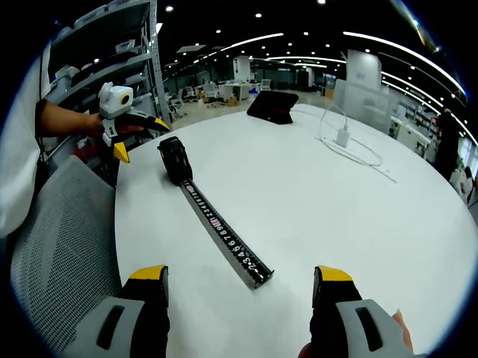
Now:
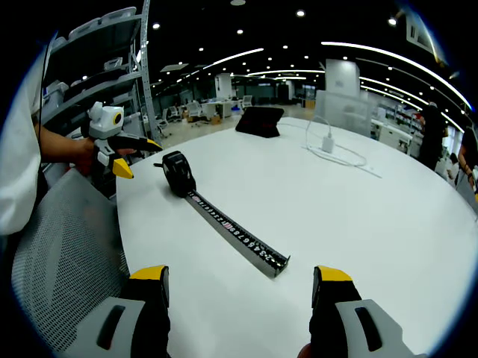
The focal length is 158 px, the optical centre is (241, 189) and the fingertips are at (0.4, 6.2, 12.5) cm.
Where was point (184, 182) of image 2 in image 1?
[181, 169]
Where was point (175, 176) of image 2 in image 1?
[171, 163]
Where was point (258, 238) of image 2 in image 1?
[244, 242]
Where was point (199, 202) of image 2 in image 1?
[192, 193]
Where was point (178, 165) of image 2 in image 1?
[173, 152]
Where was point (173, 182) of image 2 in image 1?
[169, 169]
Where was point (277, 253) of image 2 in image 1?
[262, 264]
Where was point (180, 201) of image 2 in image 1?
[175, 189]
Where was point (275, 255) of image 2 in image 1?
[259, 265]
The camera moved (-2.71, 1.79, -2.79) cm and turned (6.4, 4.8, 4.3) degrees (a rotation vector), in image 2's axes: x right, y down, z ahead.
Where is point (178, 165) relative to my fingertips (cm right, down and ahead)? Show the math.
Same point in image 1: (173, 152)
Lens distortion: small
Corrected for the turn = (173, 152) rotated by (-6.4, -4.8, -4.3) degrees = (156, 175)
Disparity in x = 156 - 178 = -22 px
Pixels from centre = 156 - 241 = -85 px
Depth = (focal length * move right - pixels from centre * move ahead) / disparity = (158 * (-2.71) - (-85) * (-2.79)) / (-22) = (-428.18 - 237.15) / (-22) = -665.33 / (-22) = 30.2 cm
Right of the camera ~ -12.9 cm
Down from the camera ~ -4.9 cm
Offset = (right, down, depth) - fingertips = (-12.9, -4.9, 30.2) - (0.4, 6.2, 12.5) = (-13.3, -11.1, 17.7) cm
Between the fingers? no
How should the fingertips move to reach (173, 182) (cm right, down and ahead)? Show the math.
Same point in image 1: (169, 169)
Lens distortion: too large to triangulate
Depth ~ 31.2 cm
Right of the camera ~ -14.3 cm
Down from the camera ~ -1.5 cm
Offset = (right, down, depth) - fingertips = (-14.3, -1.5, 31.2) - (0.4, 6.2, 12.5) = (-14.7, -7.7, 18.7) cm
Between the fingers? no
